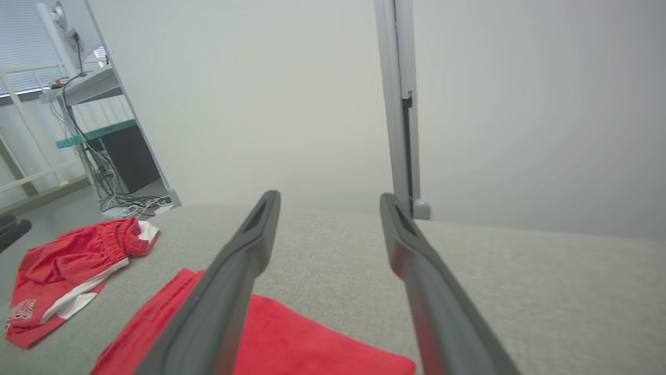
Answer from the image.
How far does the camera sit from pixel (x=109, y=166)? Use millimeters.
Pixel (x=109, y=166) lies at roughly 1657 mm from the camera.
How far does the camera sit from pixel (x=590, y=176)? Use millimeters.
Pixel (x=590, y=176) lies at roughly 446 mm from the camera.
How far does the camera sit from pixel (x=332, y=289)? Use millimeters.
Pixel (x=332, y=289) lies at roughly 255 mm from the camera.
